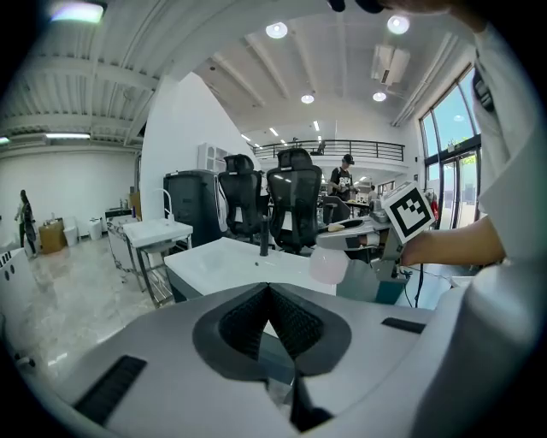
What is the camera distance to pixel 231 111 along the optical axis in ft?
19.05

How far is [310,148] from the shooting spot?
5.54 m

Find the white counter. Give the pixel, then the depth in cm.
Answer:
[222,261], 56.1 cm

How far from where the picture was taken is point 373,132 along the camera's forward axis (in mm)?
4343

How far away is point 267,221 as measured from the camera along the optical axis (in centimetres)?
60.4

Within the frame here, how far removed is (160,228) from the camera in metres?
0.88

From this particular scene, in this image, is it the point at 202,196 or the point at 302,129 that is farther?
the point at 302,129

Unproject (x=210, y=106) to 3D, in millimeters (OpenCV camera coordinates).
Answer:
(-1498, -2783, 2391)

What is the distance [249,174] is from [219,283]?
0.98 m

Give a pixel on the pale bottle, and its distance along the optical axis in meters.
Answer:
(329,266), 0.219 meters

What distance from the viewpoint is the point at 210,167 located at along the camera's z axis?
2.61m

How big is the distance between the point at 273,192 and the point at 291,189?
0.637ft

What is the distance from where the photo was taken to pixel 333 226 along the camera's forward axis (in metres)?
0.23

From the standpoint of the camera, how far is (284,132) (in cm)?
587.2

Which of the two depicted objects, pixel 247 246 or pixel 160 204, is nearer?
pixel 247 246

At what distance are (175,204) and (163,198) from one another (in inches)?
9.07

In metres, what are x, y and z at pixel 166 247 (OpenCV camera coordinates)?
(-0.837, 0.225, 0.846)

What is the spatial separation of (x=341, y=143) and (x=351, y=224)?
6.77 meters

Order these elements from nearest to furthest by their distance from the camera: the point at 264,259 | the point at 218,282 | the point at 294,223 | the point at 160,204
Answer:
the point at 218,282
the point at 264,259
the point at 294,223
the point at 160,204
